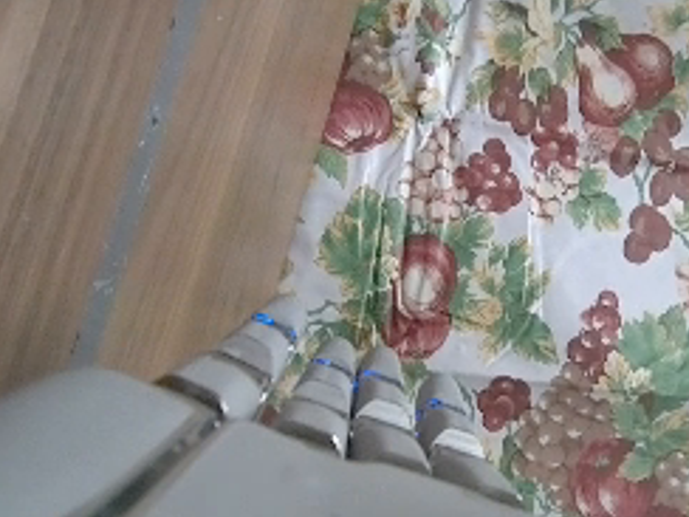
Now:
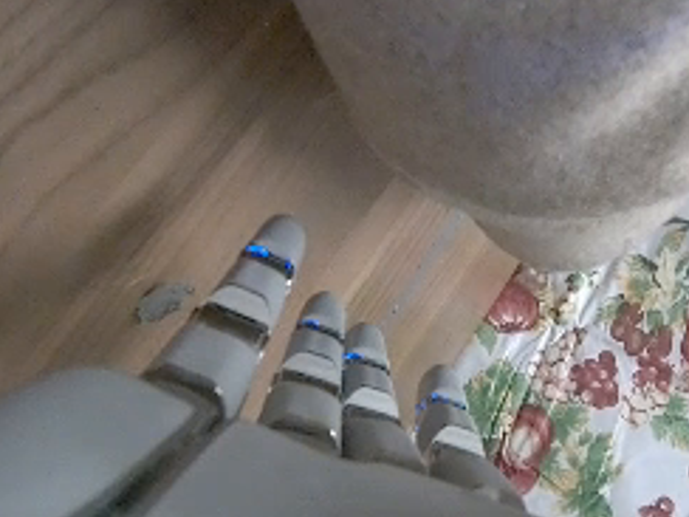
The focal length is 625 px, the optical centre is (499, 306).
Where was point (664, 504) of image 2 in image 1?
[607, 299]
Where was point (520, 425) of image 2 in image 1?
[411, 263]
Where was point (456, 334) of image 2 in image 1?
[286, 172]
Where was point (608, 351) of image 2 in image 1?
[494, 139]
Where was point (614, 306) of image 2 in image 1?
[485, 78]
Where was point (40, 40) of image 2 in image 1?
out of view
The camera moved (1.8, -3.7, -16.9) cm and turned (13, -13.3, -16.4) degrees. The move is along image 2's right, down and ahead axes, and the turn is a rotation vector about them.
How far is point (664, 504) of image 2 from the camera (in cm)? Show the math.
Same point in image 1: (607, 299)
Lens distortion: small, but non-square pixels can throw off triangulation
Estimated depth ≈ 65.2 cm
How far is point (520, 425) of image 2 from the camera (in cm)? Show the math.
Same point in image 1: (411, 263)
Lens distortion: small, but non-square pixels can throw off triangulation
Estimated depth ≈ 68.0 cm
